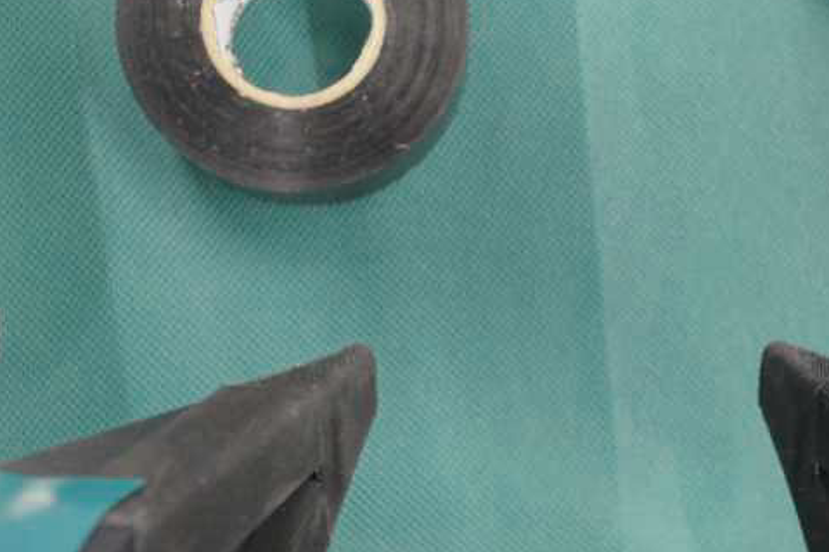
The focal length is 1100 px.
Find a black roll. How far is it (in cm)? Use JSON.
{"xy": [347, 135], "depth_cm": 22.0}
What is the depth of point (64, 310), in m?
0.23
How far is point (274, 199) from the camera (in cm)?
22.9
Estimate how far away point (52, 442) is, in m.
0.23
